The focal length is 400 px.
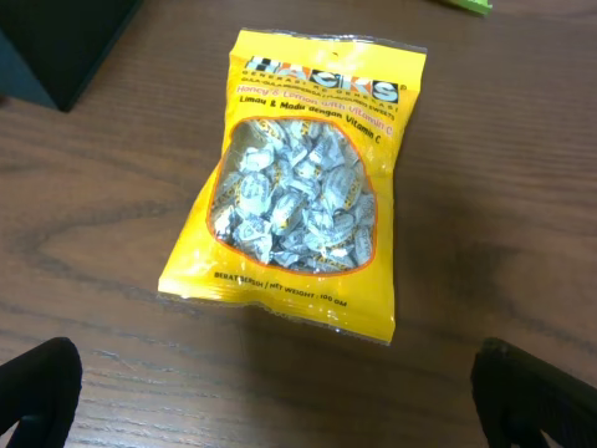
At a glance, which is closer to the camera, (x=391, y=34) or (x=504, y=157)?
(x=504, y=157)

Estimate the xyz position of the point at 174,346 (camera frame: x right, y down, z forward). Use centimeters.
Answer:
(-5.9, 5.9, 18.9)

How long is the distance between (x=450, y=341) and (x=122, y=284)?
16.5 centimetres

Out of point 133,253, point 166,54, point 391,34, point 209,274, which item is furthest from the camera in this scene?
point 391,34

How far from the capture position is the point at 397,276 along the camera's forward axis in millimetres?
213

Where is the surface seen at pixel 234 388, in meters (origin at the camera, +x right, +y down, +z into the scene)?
(-0.030, 0.076, 0.186)

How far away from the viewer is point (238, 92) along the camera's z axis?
8.22 inches

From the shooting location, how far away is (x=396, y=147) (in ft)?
0.73

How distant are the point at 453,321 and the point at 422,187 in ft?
0.25

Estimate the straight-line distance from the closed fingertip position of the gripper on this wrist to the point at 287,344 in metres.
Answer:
0.10

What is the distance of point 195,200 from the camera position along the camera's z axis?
0.20 meters

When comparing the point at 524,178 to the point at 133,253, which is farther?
the point at 524,178

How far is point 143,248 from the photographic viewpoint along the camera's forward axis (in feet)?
0.67

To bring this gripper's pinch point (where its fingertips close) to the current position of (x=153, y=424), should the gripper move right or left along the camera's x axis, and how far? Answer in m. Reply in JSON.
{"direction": "left", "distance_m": 0.059}

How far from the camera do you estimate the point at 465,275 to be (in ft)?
0.71

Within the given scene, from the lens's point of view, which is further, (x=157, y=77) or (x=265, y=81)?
(x=157, y=77)

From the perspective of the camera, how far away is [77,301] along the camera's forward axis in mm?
192

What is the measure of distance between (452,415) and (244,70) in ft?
0.66

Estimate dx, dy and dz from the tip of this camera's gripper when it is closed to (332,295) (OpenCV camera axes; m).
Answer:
(0.021, -0.002, 0.089)

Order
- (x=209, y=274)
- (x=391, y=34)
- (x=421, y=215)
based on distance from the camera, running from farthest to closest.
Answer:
1. (x=391, y=34)
2. (x=421, y=215)
3. (x=209, y=274)

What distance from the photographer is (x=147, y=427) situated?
176 mm

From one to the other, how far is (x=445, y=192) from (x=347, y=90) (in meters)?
0.08

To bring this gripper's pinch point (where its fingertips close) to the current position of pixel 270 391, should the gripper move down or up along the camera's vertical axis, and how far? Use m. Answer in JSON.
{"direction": "down", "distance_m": 0.043}

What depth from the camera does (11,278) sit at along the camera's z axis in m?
0.19

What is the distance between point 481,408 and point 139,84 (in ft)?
0.79

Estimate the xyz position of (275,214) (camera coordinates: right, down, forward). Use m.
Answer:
(-0.011, -0.004, 0.188)

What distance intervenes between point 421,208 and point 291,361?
10.9 cm
